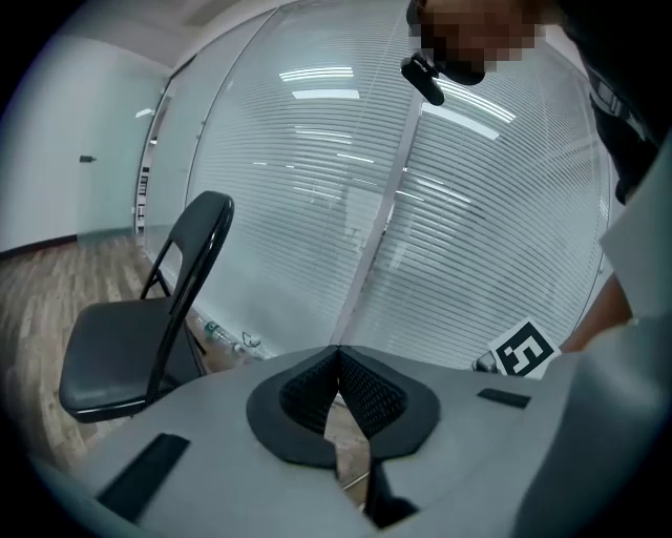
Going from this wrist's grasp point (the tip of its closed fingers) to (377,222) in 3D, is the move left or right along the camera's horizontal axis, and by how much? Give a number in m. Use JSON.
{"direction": "right", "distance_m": 0.116}

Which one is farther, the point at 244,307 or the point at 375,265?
the point at 244,307

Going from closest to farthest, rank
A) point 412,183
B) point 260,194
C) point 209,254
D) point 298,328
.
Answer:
point 209,254, point 412,183, point 260,194, point 298,328

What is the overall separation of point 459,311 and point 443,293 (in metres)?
0.095

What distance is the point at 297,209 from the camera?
53.8cm

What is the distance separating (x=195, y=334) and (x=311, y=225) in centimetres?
93.8

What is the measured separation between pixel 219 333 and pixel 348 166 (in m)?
1.032

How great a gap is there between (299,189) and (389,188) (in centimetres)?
30.3

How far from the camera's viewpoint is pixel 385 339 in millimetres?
562

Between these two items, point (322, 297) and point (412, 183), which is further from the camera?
point (322, 297)

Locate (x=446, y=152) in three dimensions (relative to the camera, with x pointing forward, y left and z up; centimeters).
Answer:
(36.3, -33.5, 35.7)

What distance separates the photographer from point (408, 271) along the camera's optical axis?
0.484m

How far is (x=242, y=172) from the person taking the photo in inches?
22.24

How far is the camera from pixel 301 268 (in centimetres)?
59.3

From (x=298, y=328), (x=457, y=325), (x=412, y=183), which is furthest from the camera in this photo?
(x=298, y=328)

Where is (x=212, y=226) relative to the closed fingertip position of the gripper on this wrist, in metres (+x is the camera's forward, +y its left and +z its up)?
(0.092, 0.199, 0.119)

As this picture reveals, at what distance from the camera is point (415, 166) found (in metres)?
0.403

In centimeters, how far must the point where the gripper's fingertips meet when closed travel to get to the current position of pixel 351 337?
53.9

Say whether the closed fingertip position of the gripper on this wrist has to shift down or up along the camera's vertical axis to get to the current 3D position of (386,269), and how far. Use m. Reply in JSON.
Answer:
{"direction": "up", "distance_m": 0.053}

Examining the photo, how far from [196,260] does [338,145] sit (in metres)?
0.518

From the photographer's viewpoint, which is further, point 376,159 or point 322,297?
point 322,297

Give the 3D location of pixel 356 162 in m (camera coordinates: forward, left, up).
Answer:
(0.445, -0.061, 0.339)

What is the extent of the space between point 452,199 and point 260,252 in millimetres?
723

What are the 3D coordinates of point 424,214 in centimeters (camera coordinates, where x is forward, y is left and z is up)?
(43.2, -26.5, 16.5)

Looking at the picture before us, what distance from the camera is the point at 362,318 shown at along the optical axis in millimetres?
569

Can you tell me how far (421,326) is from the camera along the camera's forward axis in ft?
1.678

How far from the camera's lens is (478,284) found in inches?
16.64
